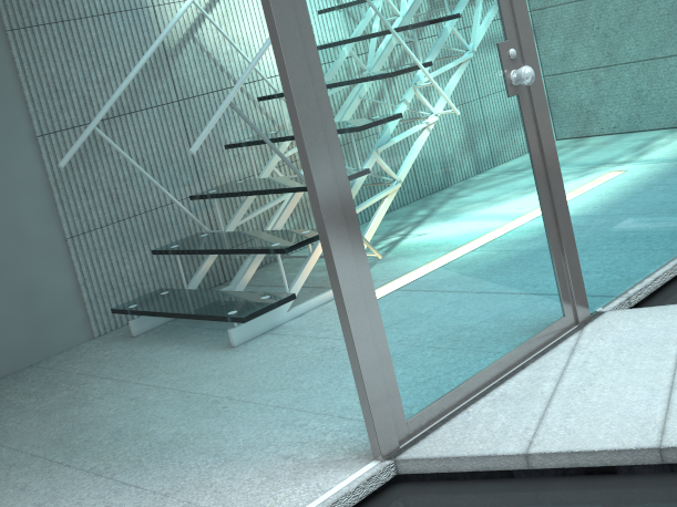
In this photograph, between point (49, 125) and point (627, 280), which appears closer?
point (627, 280)

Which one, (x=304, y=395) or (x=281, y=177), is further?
(x=281, y=177)

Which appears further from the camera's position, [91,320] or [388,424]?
[91,320]

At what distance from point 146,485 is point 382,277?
0.76 metres

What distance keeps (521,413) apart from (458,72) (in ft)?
2.70

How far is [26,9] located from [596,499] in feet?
9.24

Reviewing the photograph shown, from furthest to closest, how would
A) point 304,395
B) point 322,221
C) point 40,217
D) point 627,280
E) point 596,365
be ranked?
point 40,217 → point 627,280 → point 304,395 → point 596,365 → point 322,221

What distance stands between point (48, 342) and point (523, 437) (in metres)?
2.24

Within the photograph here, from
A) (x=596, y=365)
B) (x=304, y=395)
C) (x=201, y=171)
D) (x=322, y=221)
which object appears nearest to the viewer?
(x=322, y=221)

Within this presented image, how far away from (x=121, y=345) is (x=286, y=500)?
1.73m

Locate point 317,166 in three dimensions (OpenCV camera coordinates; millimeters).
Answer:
(-43, -181, 2039)

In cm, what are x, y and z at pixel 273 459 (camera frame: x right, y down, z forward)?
(-15, 48, 233)

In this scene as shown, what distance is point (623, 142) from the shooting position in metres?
2.86

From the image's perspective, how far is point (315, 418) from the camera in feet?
8.23

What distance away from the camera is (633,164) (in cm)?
290

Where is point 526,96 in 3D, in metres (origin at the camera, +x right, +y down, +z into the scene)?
(0.50, -0.41, 2.54)

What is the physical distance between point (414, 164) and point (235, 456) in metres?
0.82

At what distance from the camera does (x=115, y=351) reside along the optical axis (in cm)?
363

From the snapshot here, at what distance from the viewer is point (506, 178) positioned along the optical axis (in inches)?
97.9

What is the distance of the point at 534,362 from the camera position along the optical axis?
251 cm

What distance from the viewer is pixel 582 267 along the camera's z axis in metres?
2.71

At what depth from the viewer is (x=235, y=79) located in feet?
14.2

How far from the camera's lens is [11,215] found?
145 inches
